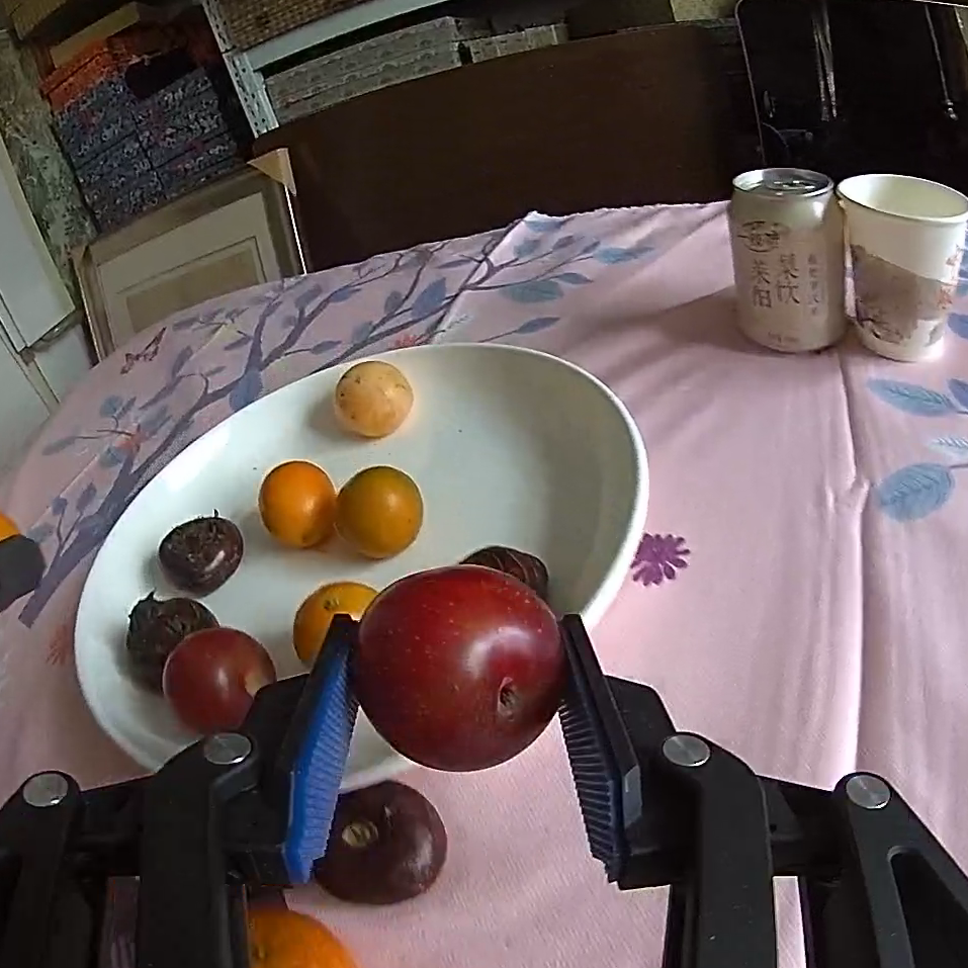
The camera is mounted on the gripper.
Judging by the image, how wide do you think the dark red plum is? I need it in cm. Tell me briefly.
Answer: About 3.7 centimetres.
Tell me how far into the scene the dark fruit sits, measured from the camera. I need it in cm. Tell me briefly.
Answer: 15.4 centimetres or so.
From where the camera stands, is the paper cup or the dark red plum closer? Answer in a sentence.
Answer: The dark red plum is nearer the lens.
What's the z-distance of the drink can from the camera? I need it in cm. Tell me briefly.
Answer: 26.4 centimetres from the camera.
